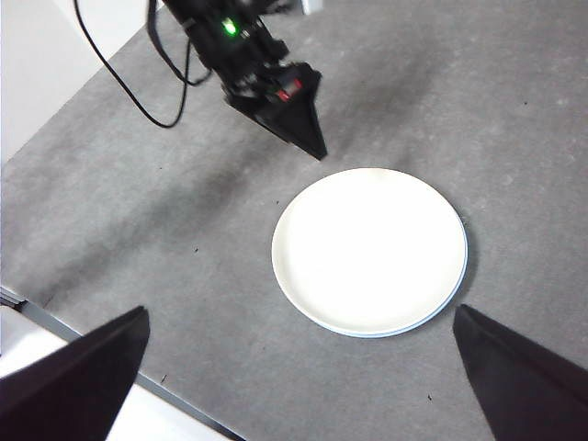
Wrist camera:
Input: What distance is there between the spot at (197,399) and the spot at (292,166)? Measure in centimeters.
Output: approximately 30.6 cm
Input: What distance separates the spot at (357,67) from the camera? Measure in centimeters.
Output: approximately 64.3 cm
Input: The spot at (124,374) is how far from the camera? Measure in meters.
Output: approximately 0.108 m
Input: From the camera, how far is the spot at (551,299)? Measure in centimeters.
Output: approximately 39.1 cm
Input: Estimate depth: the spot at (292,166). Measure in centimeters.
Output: approximately 56.5 cm
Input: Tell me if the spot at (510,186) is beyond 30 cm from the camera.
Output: yep
